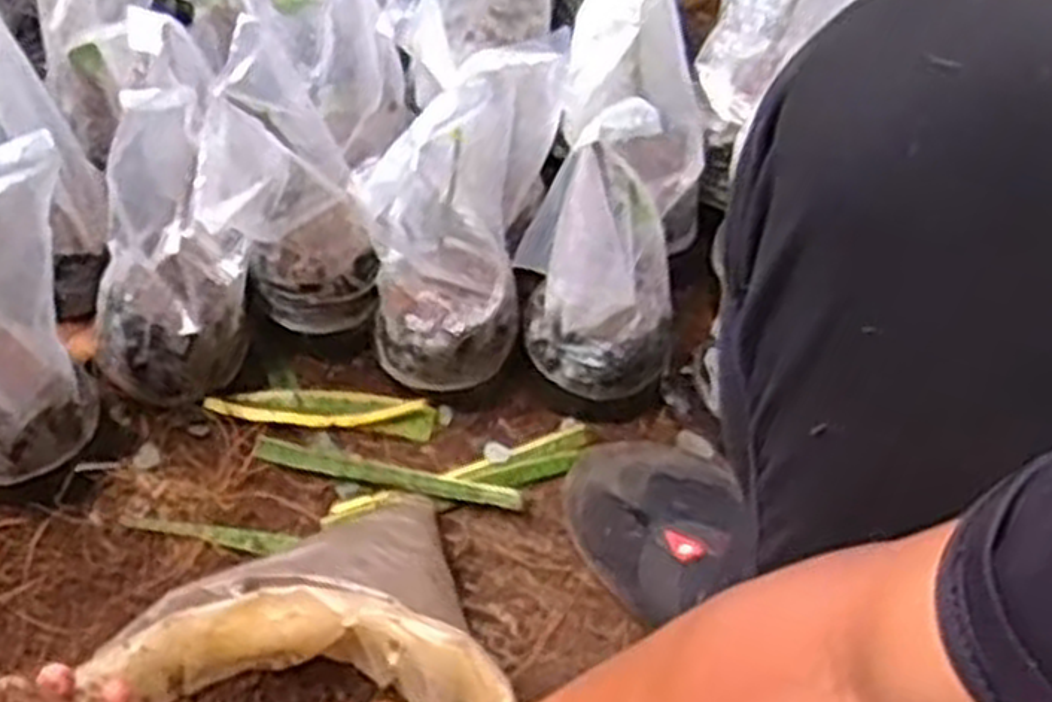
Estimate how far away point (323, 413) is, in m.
0.761
